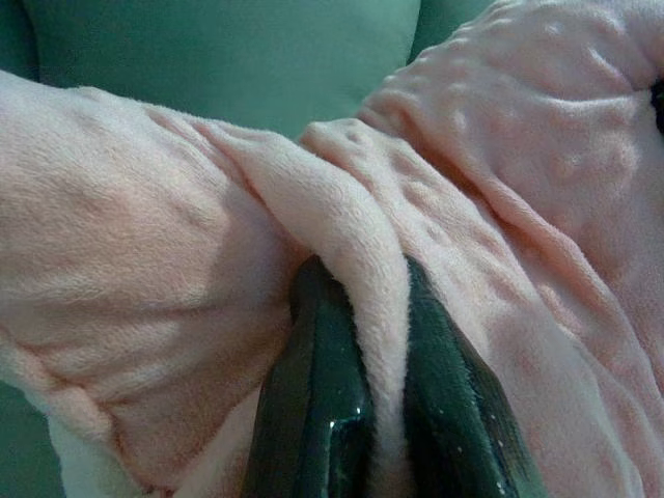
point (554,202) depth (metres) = 0.132
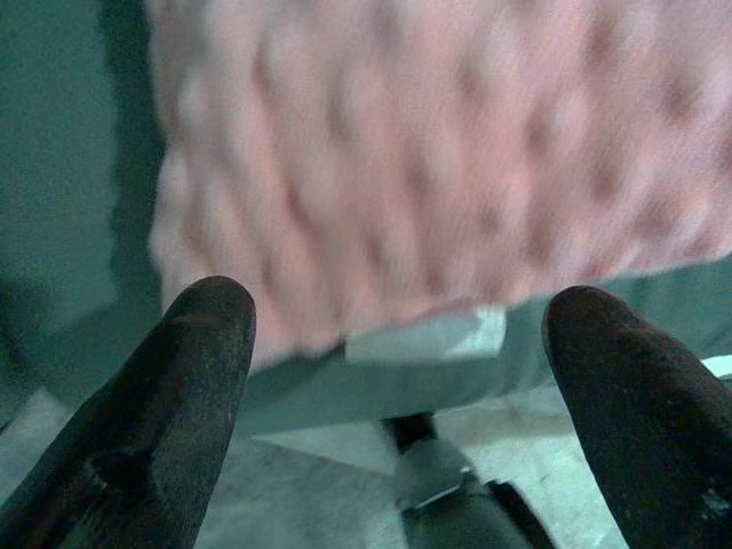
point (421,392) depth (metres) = 0.266
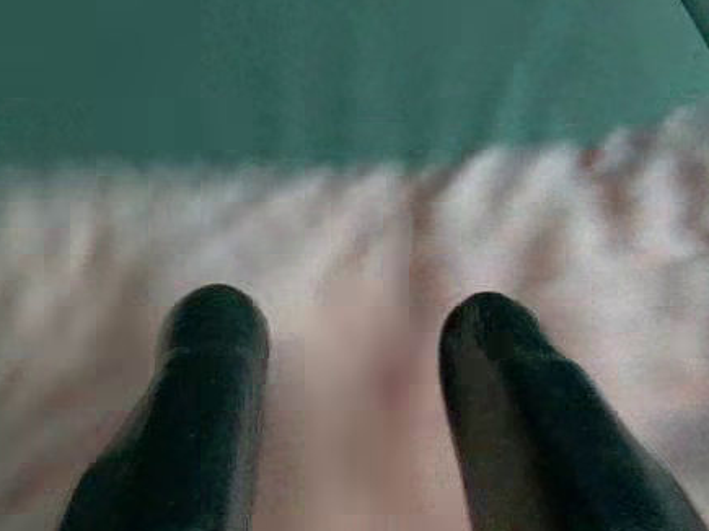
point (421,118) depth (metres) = 0.312
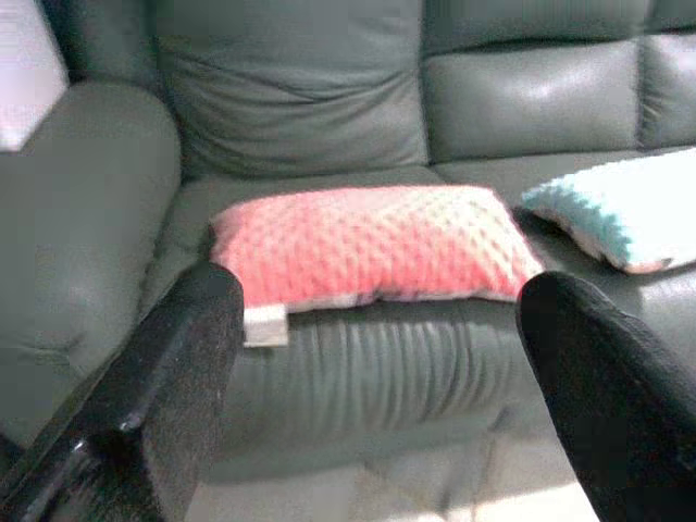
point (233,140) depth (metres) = 0.856
